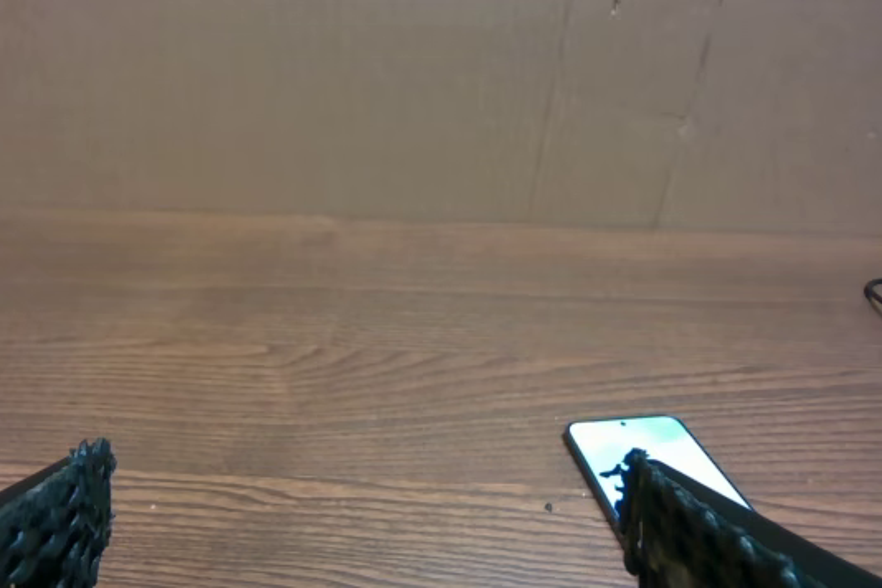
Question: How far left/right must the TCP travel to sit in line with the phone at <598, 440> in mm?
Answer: For the phone at <598, 440>: 136 mm to the right.

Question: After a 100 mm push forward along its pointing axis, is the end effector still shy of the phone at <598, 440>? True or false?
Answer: true

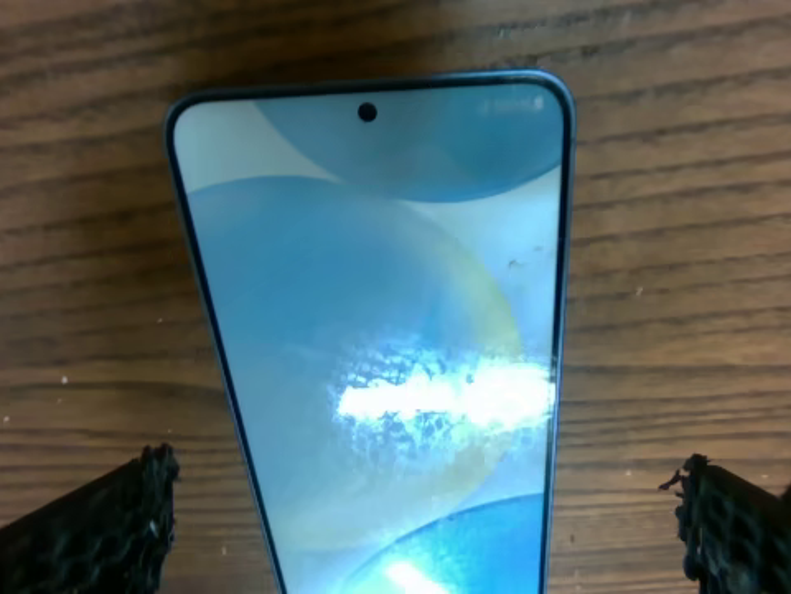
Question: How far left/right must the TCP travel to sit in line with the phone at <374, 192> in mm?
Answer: For the phone at <374, 192>: 10 mm to the left.

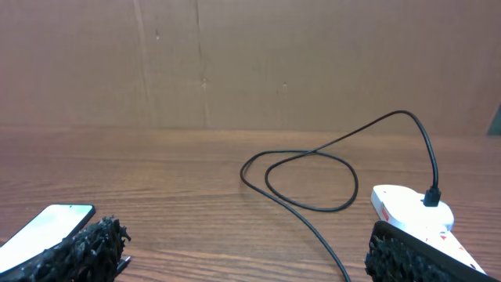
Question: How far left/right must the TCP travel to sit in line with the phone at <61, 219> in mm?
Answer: For the phone at <61, 219>: 261 mm to the left.

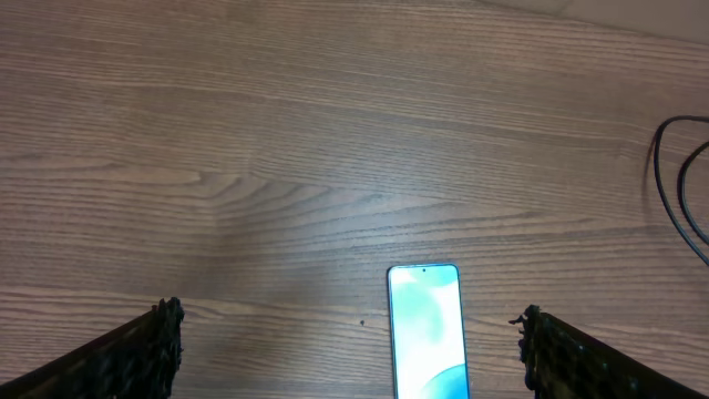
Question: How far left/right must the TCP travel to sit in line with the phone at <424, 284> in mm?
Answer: For the phone at <424, 284>: 72 mm to the right.

